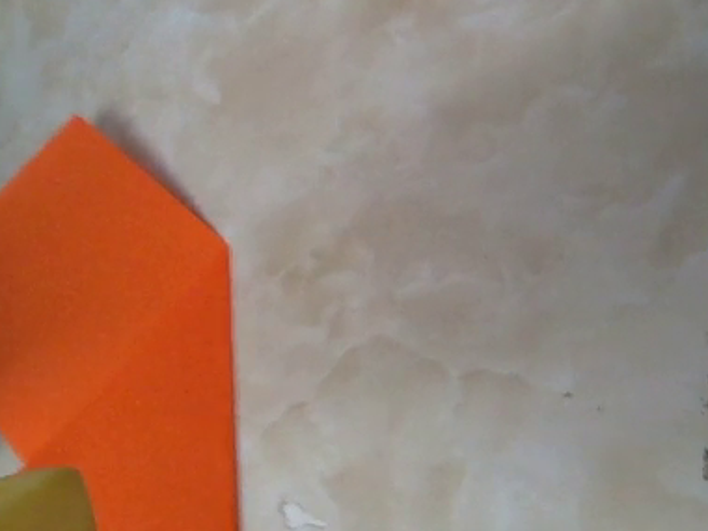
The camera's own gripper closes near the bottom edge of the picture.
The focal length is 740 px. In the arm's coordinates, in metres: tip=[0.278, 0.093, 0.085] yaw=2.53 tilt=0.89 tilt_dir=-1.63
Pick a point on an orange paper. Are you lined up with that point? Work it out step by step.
Orange paper: at (73, 306)
Where the gripper would land, going straight down: (645, 475)
Offset right in the image ≈ -0.187 m
Offset up in the image ≈ 0.050 m
Image right, in the arm's axes = (cos(yaw), sin(yaw)) = (cos(2.53), sin(2.53)) = (-0.819, 0.574)
Image up, in the arm's axes = (-sin(yaw), cos(yaw)) = (-0.574, -0.819)
Move = offset right × image right + offset up × image up = -0.187 × (-0.819, 0.574) + 0.050 × (-0.574, -0.819) = (0.124, -0.148) m
New position = tip + move = (0.278, 0.093) + (0.124, -0.148) = (0.402, -0.055) m
Length of the move = √(0.124² + (-0.148)²) = 0.193 m
Lined up (within 0.02 m)? 0.193 ≥ 0.02, so no
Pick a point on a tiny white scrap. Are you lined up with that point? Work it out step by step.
Tiny white scrap: at (297, 518)
Where the gripper would land, going straight down: (645, 475)
Offset right in the image ≈ -0.100 m
Offset up in the image ≈ -0.015 m
Image right, in the arm's axes = (cos(yaw), sin(yaw)) = (cos(2.53), sin(2.53)) = (-0.819, 0.574)
Image up, in the arm's axes = (-sin(yaw), cos(yaw)) = (-0.574, -0.819)
Move = offset right × image right + offset up × image up = -0.100 × (-0.819, 0.574) + (-0.015) × (-0.574, -0.819) = (0.091, -0.045) m
New position = tip + move = (0.278, 0.093) + (0.091, -0.045) = (0.369, 0.048) m
Length of the move = √(0.091² + (-0.045)²) = 0.102 m
Lined up (within 0.02 m)? 0.102 ≥ 0.02, so no
